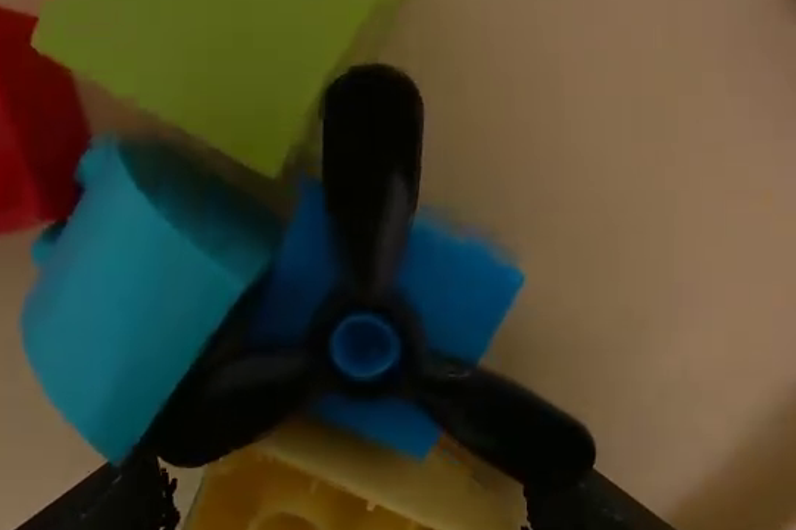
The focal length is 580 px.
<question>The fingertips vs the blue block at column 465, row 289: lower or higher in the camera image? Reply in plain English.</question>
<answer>In the camera image, the fingertips appear lower than the blue block at column 465, row 289.</answer>
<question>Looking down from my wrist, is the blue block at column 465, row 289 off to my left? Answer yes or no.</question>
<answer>no</answer>
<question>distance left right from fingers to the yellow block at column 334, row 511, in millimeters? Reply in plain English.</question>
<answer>Roughly 1 millimeter left for the yellow block at column 334, row 511.</answer>
